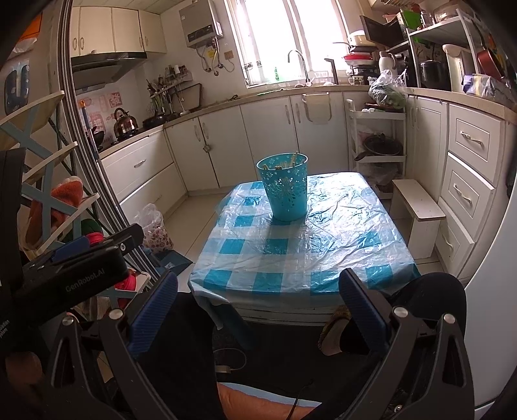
the teal cut-out basket at [284, 185] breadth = 108 millimetres
range the cloth at [255, 258] to the teal cut-out basket at [284, 185] = 184 millimetres
range to the teal cut-out basket at [284, 185] = 471 millimetres
